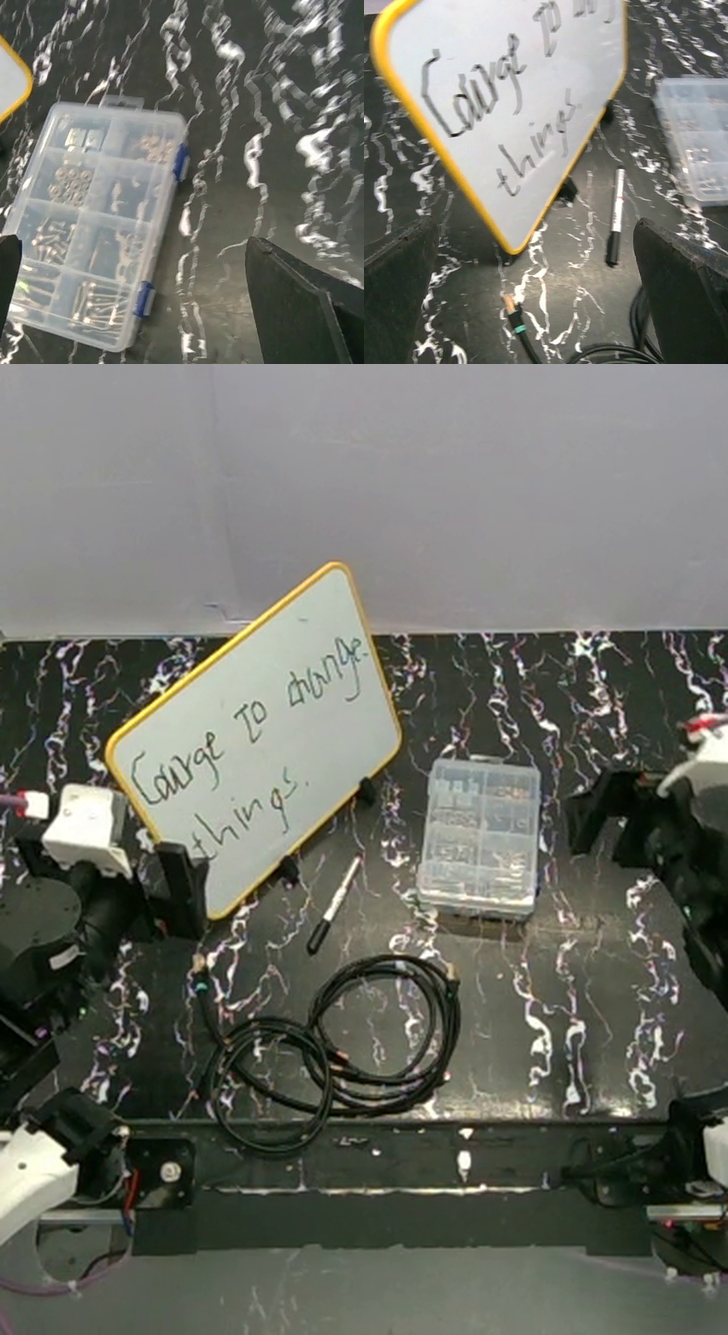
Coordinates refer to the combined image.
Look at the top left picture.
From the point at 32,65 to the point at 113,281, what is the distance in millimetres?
300

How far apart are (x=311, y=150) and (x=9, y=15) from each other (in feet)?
1.37

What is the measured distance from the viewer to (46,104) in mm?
441

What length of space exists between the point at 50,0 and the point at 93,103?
184mm

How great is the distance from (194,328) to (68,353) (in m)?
0.11

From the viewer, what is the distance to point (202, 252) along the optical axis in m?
0.34

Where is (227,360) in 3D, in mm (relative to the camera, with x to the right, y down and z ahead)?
(35, 137, 304)

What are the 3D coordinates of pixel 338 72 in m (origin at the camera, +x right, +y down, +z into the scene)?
(0.145, -0.101, 0.388)

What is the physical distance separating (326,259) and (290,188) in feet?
0.22

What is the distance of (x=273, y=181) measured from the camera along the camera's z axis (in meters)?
0.36

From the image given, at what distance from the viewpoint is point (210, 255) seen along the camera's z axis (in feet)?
1.11

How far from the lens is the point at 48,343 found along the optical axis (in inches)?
13.10

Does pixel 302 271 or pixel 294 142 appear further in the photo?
pixel 294 142

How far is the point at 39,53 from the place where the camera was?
47.5 cm

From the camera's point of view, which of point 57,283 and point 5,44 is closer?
point 57,283

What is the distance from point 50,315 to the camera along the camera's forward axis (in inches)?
11.95

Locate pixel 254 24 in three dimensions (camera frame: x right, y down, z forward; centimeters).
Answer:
(7.5, -16.4, 43.0)

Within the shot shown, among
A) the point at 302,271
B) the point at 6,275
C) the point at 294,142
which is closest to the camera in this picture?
the point at 302,271

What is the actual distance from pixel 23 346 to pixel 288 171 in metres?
0.28

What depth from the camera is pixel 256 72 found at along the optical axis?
1.329 ft

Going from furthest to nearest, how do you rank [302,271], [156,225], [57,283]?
[57,283], [156,225], [302,271]

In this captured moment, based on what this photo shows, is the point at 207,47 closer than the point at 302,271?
No

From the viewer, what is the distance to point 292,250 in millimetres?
329
